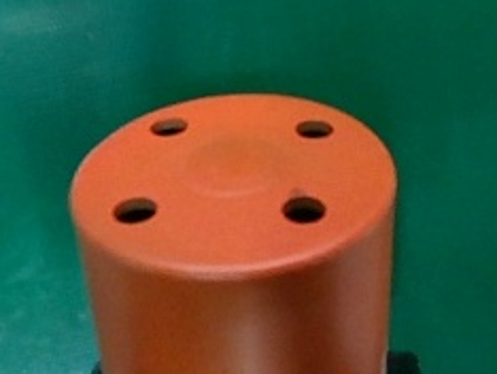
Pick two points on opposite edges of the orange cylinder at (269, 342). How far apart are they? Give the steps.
Real size ≈ 4.0 cm
Edge pixels: (98, 342), (385, 342)
Size in the image = 385 − 98 = 287 px
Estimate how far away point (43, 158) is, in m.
0.16
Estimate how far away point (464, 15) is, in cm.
16.7
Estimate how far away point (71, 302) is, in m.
0.17
